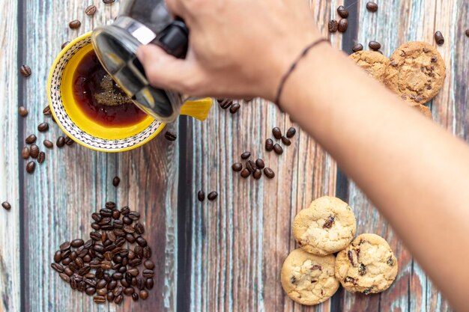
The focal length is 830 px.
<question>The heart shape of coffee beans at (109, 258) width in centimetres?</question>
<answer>10.9</answer>
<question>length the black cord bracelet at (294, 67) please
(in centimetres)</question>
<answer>5.7</answer>
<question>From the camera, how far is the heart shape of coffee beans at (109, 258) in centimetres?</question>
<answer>91.4</answer>
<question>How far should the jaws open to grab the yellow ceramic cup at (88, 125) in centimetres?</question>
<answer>11.3</answer>
